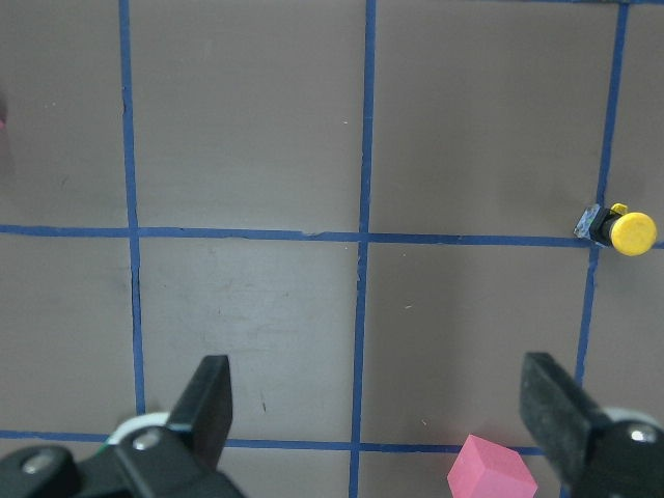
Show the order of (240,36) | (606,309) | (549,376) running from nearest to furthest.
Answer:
(549,376)
(240,36)
(606,309)

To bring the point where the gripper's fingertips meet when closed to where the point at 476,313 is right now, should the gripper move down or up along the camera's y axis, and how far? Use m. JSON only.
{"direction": "down", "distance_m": 0.032}

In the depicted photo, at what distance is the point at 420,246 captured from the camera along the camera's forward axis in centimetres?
50.5

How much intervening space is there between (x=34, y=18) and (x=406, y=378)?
0.52m

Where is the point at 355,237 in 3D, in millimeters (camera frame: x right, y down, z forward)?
(16, -11, 504)

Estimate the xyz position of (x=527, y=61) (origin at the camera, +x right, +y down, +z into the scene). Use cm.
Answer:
(18.2, -18.1, 47.1)

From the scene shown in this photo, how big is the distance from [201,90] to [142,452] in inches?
17.44

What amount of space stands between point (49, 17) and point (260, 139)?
23.5cm

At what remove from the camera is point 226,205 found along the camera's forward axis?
0.50m

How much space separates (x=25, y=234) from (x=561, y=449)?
0.55 meters

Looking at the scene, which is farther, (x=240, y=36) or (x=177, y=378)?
(x=177, y=378)

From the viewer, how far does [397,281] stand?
51.1cm

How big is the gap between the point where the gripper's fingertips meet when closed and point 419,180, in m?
0.36

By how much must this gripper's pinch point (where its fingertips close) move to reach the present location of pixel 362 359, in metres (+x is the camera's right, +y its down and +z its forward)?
(0.013, 0.083, 0.368)

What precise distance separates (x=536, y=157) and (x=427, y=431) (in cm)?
31.6

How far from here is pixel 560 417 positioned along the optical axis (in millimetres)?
118

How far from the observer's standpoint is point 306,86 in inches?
18.82

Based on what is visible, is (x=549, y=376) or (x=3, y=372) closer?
(x=549, y=376)

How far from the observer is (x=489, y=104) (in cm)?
47.9

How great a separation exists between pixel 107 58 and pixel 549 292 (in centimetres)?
50.7

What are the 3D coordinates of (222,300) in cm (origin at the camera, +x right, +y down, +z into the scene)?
(-12.6, 5.6, 51.8)

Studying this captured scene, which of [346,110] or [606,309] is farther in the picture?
[606,309]

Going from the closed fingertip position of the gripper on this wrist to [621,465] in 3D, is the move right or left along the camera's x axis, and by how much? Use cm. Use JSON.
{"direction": "right", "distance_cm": 4.0}

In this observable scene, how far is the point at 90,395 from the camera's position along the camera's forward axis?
53.8cm

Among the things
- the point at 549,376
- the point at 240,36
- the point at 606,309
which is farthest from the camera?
the point at 606,309

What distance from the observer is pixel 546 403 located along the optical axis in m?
0.13

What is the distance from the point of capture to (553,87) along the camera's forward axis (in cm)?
47.5
